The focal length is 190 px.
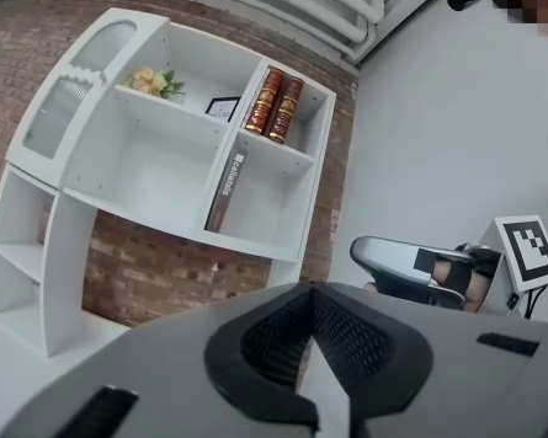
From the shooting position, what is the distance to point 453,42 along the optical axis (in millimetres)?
337

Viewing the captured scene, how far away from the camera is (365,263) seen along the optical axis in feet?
0.468

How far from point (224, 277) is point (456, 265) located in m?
0.797

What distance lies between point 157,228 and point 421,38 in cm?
141.7

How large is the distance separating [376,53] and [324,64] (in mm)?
404

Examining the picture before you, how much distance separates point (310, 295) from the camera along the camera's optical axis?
0.106 metres

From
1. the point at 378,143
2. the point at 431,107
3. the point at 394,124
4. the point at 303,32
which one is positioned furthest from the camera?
the point at 303,32

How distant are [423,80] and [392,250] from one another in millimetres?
942

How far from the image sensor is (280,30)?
86.5 centimetres

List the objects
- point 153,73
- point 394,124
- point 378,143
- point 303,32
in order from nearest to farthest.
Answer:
point 153,73, point 394,124, point 378,143, point 303,32

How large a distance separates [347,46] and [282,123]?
981mm

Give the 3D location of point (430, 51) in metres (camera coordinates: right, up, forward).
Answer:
(0.720, 0.789, 0.461)

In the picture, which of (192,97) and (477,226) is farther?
(192,97)

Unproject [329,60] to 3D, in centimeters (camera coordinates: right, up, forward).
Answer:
(35.0, 110.3, 97.1)

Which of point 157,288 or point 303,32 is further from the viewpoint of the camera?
point 303,32

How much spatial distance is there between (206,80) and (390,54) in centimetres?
109.6

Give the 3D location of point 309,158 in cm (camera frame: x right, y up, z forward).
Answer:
(11.2, 19.6, 56.7)

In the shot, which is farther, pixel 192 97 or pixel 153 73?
pixel 192 97

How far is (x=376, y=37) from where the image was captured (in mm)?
746

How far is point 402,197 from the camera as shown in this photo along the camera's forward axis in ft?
1.986

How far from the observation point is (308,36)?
91.0cm

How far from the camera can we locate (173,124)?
0.554 m

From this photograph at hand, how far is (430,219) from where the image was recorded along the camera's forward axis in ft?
1.587
